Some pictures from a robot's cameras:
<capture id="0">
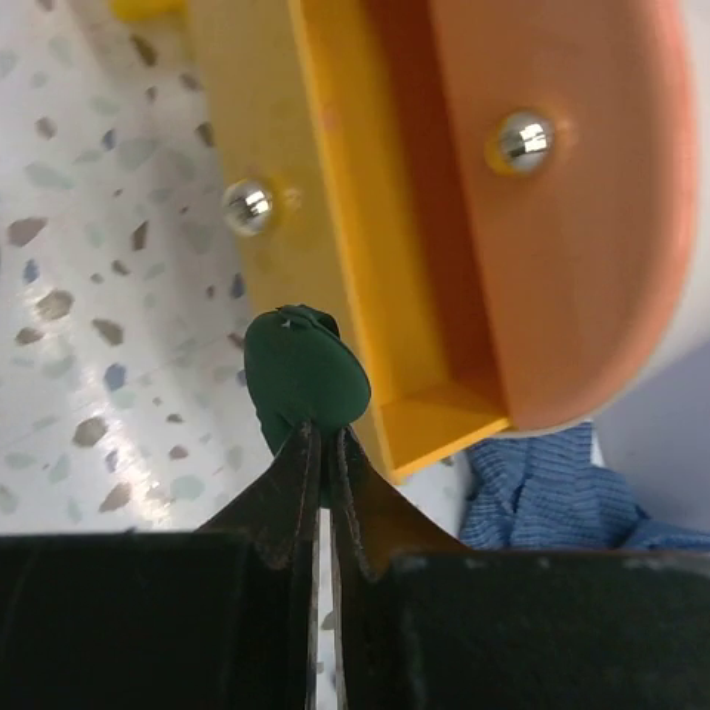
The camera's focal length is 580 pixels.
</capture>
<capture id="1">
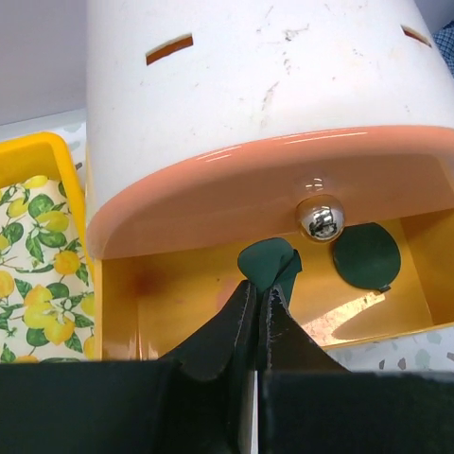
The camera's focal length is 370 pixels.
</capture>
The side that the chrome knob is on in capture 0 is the left.
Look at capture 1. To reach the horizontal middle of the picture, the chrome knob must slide left.
